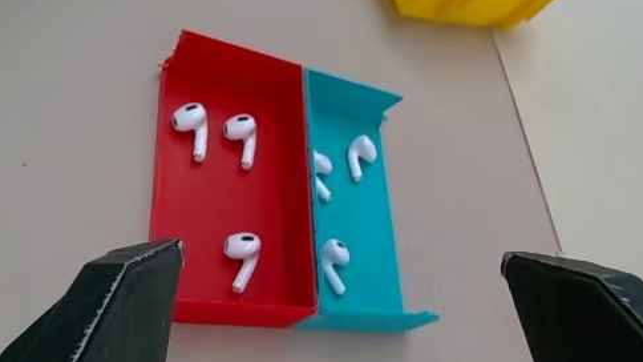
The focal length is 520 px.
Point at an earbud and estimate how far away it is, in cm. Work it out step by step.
Position in the image: (239, 246)
Opposite edges: (241, 233), (241, 293)
Size in pixels = 293 - 233 = 60 px
Physical size ~ 3.0 cm
Depth = focal length * physical size / size in pixels = 520 * 3.0 / 60 = 26.0 cm
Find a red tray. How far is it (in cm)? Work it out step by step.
Position in the image: (213, 200)
Opposite edges: (154, 183), (308, 174)
Size in pixels = sqrt((308 - 154)**2 + (183 - 174)**2) = 154 px
Physical size ~ 8.0 cm
Depth = focal length * physical size / size in pixels = 520 * 8.0 / 154 = 27.0 cm
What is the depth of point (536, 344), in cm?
9.4
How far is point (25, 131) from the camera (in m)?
0.247
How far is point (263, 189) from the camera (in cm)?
29.2
